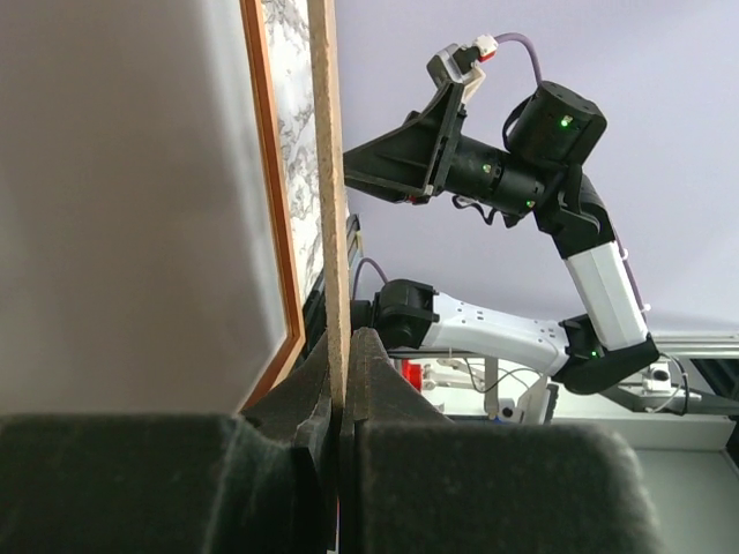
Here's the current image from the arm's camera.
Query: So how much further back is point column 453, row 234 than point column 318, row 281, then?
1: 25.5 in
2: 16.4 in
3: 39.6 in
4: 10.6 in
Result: 4
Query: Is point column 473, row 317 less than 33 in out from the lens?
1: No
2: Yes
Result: 2
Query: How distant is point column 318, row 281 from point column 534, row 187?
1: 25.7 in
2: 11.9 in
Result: 2
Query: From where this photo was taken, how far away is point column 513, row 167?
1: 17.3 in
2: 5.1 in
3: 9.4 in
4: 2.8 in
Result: 1
